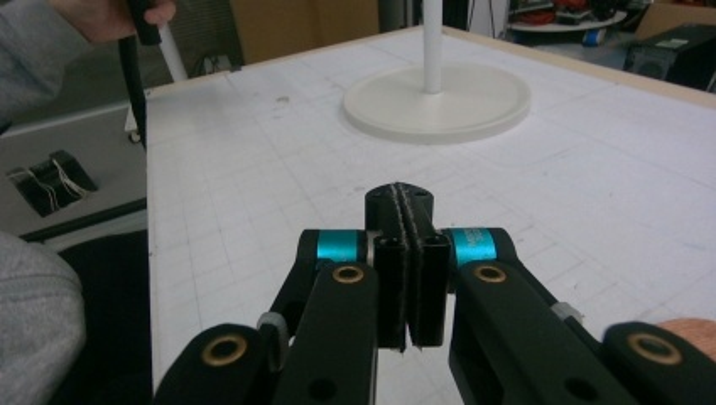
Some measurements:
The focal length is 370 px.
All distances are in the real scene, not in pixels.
Input: distance point (59, 125) and point (411, 41)
A rough figure will do. Say it as you would aloud.
Output: Two hundred fifty-four centimetres
Input: Can you tell if point (216, 49) is more than 200 centimetres away from the camera? Yes or no?
Output: Yes
Input: Depth to point (411, 41), please. A rough figure will do. Say it as you would aloud.
Output: Sixty-four centimetres
Input: What is the distance between the camera and point (382, 178)? A rough figure will do. Say it as you would aloud.
Output: Thirty-one centimetres
Input: between point (59, 125) and point (607, 88) which is further from camera
Output: Point (59, 125)
Input: How far is point (591, 142) to point (216, 49)? A rough figure will do. Say it as you would aloud.
Output: Two hundred fifty-nine centimetres
Input: What distance separates point (465, 115) from the camera? A rough figure will do. Say it as you would aloud.
Output: Thirty-six centimetres
Input: How far away does point (591, 142) sit from the point where this was shot? A rough figure will do. Say it as you would aloud.
Output: Thirty-two centimetres
